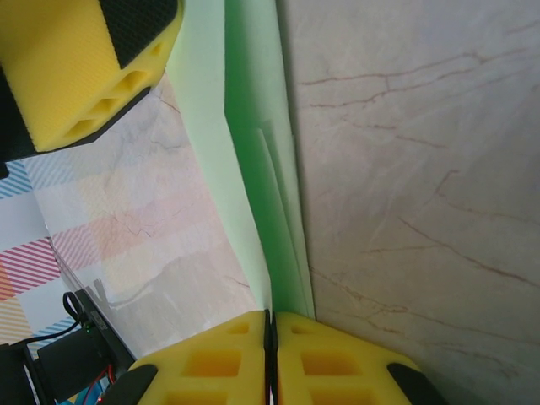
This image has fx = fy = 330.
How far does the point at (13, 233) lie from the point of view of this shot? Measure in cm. Its depth is about 56.0 cm.
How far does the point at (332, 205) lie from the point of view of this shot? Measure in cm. Its depth is about 6.9 cm.
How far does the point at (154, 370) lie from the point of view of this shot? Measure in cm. Its depth is about 6.1 cm.
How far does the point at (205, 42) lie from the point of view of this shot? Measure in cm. Its depth is about 7.8 cm.
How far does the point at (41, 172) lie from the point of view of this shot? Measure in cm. Its depth is about 38.8 cm.
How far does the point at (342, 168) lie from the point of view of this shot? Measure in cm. Its depth is about 6.4 cm.
